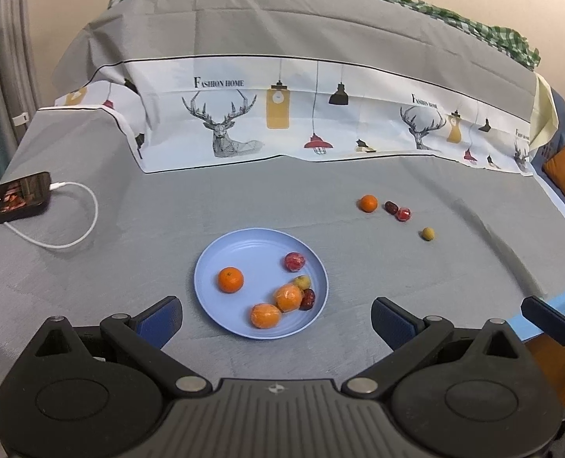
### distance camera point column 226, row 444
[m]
0.042 m from the camera.

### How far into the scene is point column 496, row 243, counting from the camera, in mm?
Around 558 mm.

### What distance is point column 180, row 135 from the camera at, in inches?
Point column 180, row 135 sits about 25.7 in away.

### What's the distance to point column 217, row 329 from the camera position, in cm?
Depth: 37.2 cm.

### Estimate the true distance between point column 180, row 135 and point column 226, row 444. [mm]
Straight line: 709 mm.

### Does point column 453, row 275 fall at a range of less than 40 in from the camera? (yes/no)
yes

